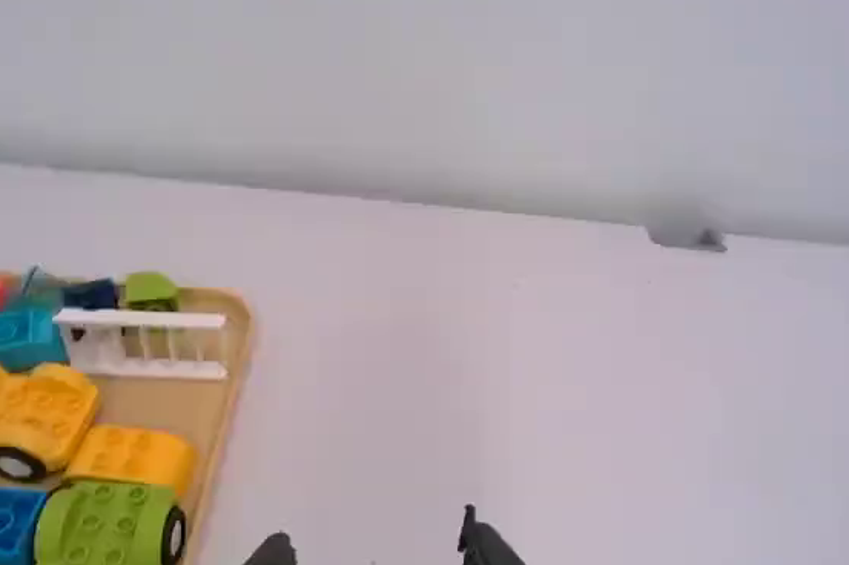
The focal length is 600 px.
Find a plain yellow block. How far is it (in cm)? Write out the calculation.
Location: (132, 456)
Edges: (80, 448), (194, 468)
Span in the image = sqrt((194 - 80)^2 + (468 - 448)^2) = 116 px
Actual span ≈ 5.8 cm
Depth = focal length * actual span / span in the image = 600 * 5.8 / 116 = 30.0 cm
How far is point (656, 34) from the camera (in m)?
0.466
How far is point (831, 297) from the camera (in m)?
0.492
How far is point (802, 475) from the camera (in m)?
0.357
